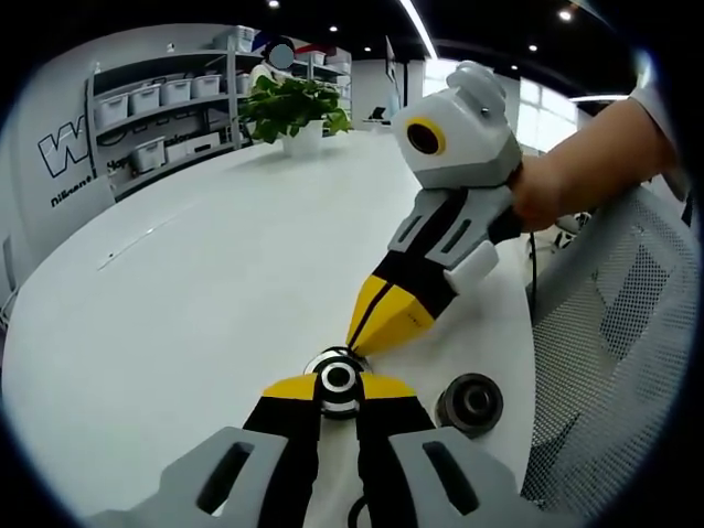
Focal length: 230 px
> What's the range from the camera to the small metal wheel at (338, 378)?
roughly 4.9 in
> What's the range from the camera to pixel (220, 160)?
roughly 33.4 in
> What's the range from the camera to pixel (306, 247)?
roughly 10.4 in
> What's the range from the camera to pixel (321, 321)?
roughly 7.0 in
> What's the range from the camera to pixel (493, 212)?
roughly 4.3 in
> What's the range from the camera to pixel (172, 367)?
roughly 5.1 in
